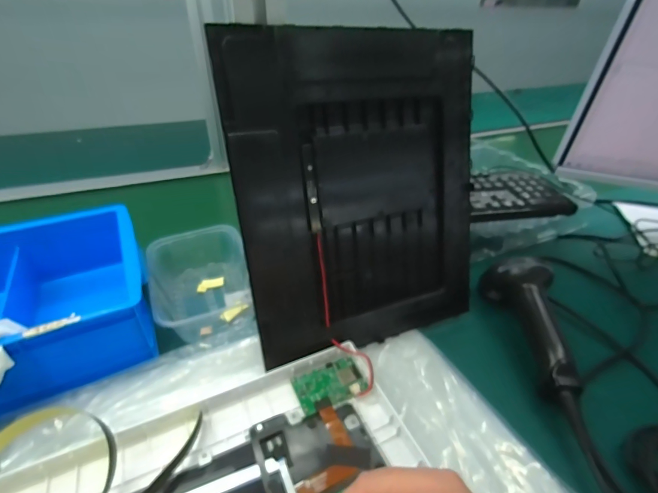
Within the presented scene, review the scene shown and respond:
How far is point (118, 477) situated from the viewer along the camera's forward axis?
261mm

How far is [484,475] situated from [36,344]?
371mm

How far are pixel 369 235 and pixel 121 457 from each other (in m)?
0.27

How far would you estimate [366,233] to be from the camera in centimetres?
33.7

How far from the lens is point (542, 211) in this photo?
483 millimetres

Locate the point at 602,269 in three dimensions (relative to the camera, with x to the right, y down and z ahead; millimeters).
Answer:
(373, 31, 477)

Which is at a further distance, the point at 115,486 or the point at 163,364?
the point at 163,364

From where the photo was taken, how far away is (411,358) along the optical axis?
35.7 cm

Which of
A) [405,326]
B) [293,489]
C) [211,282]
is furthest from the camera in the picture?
[211,282]

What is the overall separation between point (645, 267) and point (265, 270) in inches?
20.85

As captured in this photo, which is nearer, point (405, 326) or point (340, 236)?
point (340, 236)

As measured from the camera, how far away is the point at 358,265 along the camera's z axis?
0.34m

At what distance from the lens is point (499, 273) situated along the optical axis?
40.9cm

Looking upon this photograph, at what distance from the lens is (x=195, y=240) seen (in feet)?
1.54

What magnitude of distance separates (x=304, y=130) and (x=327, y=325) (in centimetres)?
18.0

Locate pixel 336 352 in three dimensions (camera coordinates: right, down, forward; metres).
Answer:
(0.007, 0.105, 0.347)

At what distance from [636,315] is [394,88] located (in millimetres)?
382

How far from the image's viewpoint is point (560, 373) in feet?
1.05

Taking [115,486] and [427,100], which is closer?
[115,486]

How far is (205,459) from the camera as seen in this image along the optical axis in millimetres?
270

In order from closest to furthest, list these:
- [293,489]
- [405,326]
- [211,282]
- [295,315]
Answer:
[293,489], [295,315], [405,326], [211,282]

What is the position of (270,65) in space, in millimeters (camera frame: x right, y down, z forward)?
(-44, -135, 260)

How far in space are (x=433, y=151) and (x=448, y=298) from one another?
163 mm
